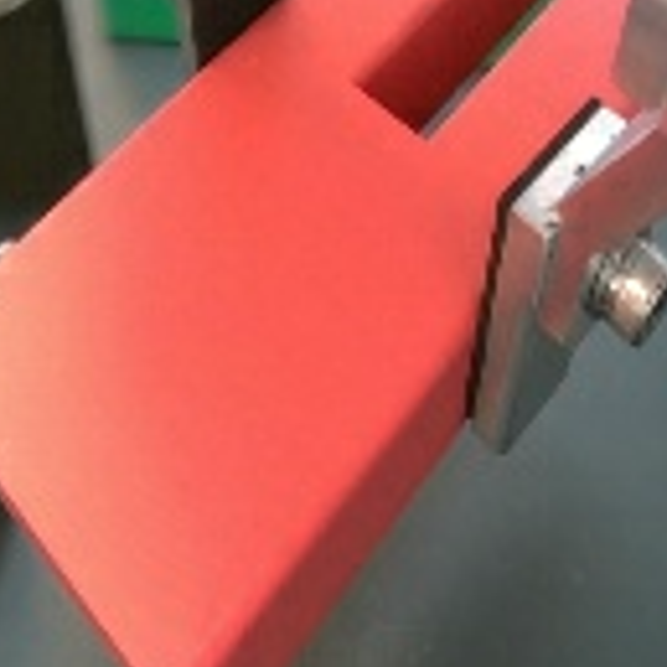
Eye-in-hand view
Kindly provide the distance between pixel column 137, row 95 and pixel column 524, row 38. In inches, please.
Roughly 7.7 inches.
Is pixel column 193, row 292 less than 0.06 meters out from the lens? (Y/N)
N
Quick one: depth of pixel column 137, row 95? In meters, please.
It's roughly 0.318 meters from the lens.
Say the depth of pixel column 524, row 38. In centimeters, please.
Close to 16.0 centimeters.
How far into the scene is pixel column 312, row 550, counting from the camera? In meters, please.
About 0.115 meters.
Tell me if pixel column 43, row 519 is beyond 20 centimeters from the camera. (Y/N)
N
